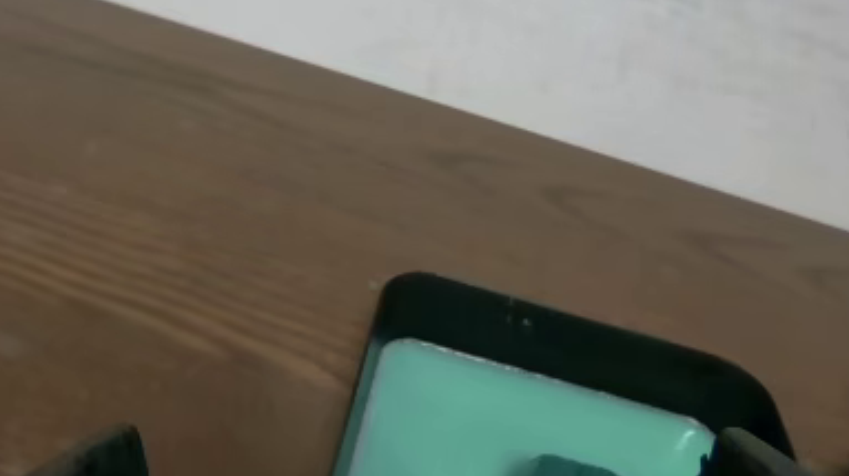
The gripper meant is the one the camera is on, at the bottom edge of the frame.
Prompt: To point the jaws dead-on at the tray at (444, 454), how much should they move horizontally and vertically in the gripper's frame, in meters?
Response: right: 0.008 meters; down: 0.150 meters

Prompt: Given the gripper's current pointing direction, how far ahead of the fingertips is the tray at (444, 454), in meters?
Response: 0.152 meters

